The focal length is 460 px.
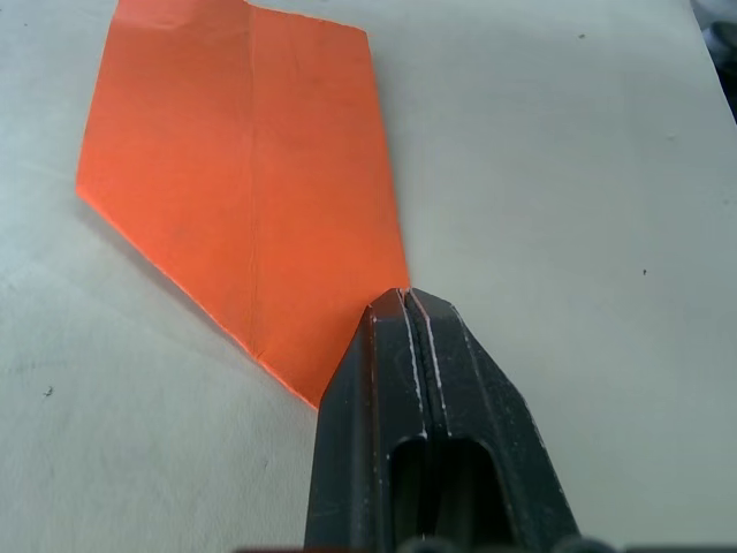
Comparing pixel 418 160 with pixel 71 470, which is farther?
pixel 418 160

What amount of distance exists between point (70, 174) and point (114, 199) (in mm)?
21

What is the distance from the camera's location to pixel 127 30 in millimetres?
119

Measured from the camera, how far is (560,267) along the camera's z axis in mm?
118

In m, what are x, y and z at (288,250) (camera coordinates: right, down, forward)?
(-0.018, -0.005, 0.100)

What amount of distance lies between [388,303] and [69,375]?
6.5cm

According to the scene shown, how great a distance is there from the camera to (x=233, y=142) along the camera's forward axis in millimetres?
110

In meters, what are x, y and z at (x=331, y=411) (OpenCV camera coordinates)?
(-0.005, 0.019, 0.064)

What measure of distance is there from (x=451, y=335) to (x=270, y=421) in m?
0.040

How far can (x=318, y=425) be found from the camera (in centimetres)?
6.4

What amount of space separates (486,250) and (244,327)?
0.064 meters

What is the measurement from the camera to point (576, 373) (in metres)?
0.102

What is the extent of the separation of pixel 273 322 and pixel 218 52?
0.254 ft

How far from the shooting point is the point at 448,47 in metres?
0.159

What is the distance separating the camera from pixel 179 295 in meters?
0.097

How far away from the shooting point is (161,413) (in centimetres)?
8.8

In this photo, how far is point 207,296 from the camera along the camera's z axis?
0.094m

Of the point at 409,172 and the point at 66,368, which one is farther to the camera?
the point at 409,172

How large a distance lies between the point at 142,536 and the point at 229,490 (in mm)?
16

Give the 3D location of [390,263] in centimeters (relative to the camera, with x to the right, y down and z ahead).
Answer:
(0.5, -0.3, 10.5)
